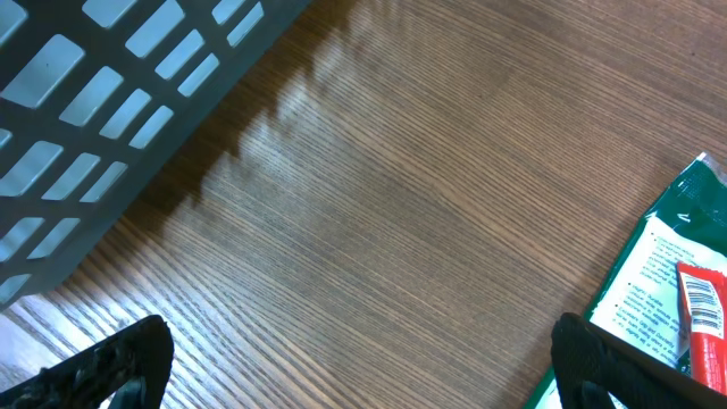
Question: What forward advance puts the fingertips level with the red tissue packet near (702,290)?
A. 16.7 cm
B. 8.6 cm
Answer: B. 8.6 cm

Question: Horizontal alignment with the red tissue packet near (702,290) requires moving which way, left or right?
A. right
B. left
Answer: A. right

